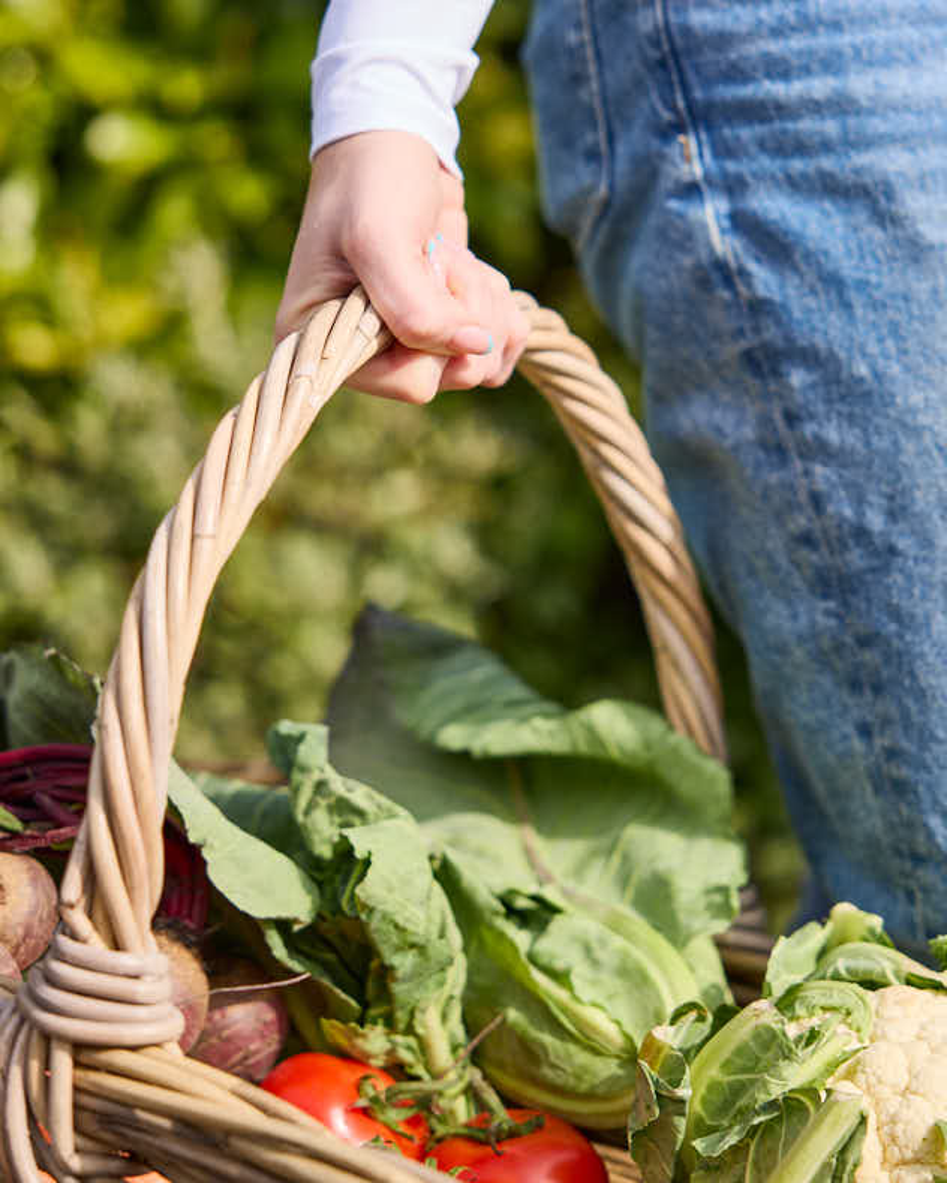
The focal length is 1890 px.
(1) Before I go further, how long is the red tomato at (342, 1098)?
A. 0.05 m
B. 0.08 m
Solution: B
